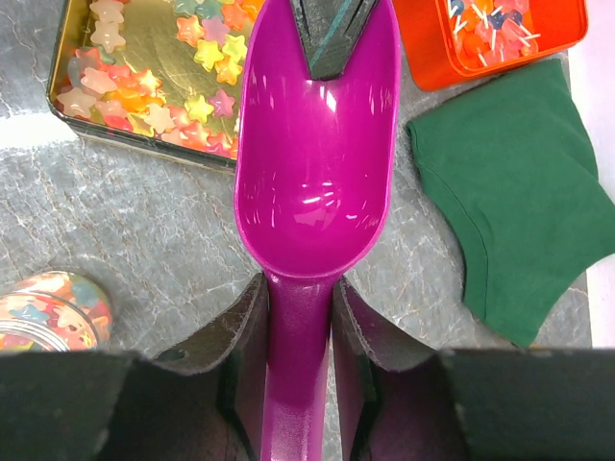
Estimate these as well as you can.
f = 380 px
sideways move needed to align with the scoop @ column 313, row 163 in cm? right by 0.5 cm
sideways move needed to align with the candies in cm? left by 12.2 cm
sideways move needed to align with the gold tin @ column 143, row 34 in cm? left by 11.7 cm
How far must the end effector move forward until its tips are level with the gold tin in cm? 21.1 cm
